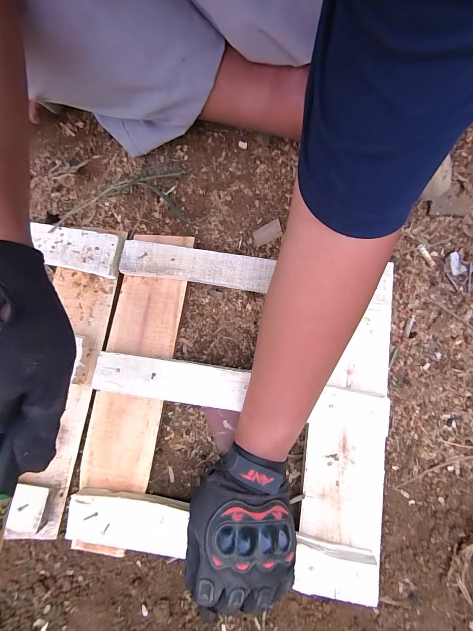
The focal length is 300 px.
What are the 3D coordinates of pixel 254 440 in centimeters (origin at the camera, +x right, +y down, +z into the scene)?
(1.8, 12.6, 29.9)

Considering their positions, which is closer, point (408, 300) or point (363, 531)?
point (363, 531)

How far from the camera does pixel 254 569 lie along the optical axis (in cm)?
28.2

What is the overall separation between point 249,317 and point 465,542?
36.6cm

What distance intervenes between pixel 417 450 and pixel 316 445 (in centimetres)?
13.1

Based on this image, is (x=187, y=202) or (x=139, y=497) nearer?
(x=139, y=497)

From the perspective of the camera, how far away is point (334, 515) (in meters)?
0.337

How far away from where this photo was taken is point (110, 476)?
0.363 meters

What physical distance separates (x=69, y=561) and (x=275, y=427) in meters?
0.301

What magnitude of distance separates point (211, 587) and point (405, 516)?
0.788ft

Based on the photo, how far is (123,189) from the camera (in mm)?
425

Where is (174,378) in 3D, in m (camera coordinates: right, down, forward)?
(-0.076, 0.076, 0.359)

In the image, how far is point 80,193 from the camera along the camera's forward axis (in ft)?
1.487

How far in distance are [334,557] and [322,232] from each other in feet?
1.095

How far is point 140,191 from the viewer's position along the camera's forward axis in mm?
433

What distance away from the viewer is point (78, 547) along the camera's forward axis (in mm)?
351

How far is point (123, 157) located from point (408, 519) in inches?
23.99

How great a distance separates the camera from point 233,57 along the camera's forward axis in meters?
0.319

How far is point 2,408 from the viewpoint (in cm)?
17.6

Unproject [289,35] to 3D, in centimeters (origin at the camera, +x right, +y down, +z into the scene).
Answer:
(4.9, -25.8, 27.4)
